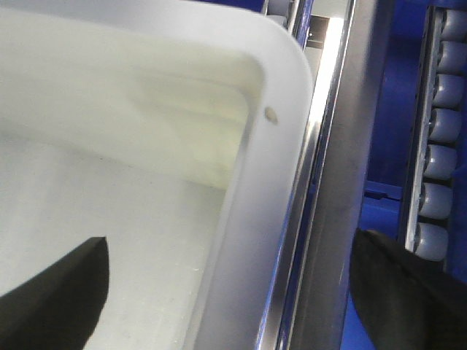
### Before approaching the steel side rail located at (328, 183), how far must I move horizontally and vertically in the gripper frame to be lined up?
It's 7.7 centimetres to the right and 4.5 centimetres down in the gripper's frame.

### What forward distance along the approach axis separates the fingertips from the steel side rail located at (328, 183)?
Roughly 15.6 centimetres.

